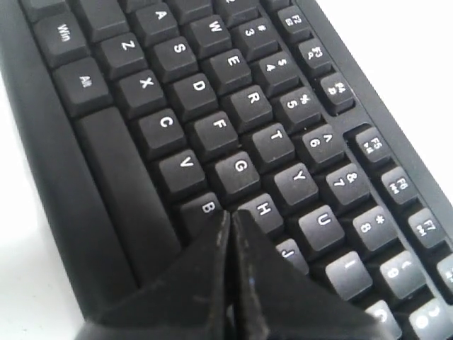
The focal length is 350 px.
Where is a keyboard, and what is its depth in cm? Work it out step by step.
Position in the image: (213, 93)
Opposite edges: (32, 169), (425, 169)
Size in the image = 425 - 32 = 393 px
Real size: about 15.8 cm
Depth = focal length * real size / size in the image = 350 * 15.8 / 393 = 14.1 cm
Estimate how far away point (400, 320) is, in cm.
12.7
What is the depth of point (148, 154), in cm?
13.3
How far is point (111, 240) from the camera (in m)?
0.124
